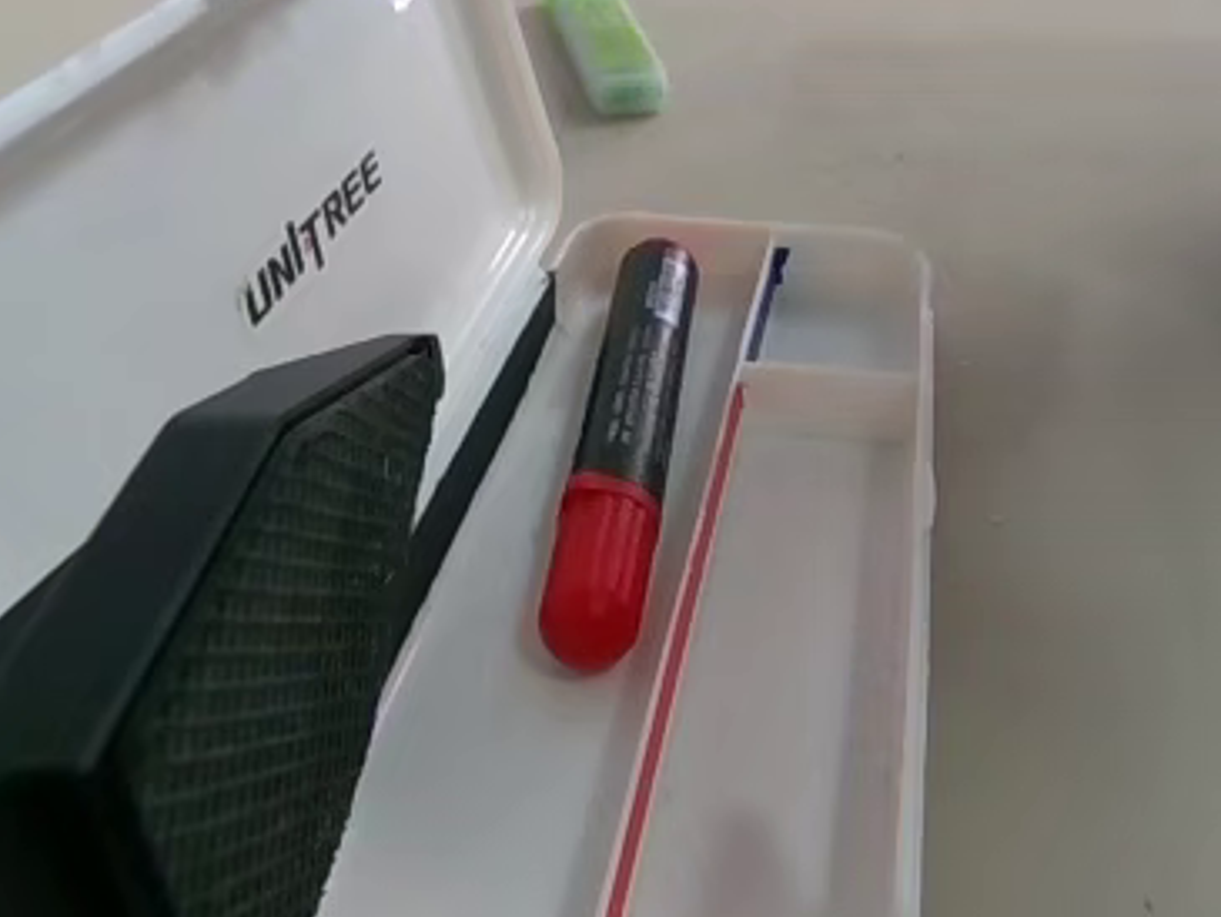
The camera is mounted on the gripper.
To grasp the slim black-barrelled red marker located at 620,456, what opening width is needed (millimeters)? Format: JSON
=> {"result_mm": 16}
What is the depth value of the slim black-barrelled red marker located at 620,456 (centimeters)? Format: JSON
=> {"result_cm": 24.0}
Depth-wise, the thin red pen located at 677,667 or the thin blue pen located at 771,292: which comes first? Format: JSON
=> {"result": "thin red pen"}
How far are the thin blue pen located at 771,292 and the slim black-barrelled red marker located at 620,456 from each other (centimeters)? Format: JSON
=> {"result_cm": 7.7}
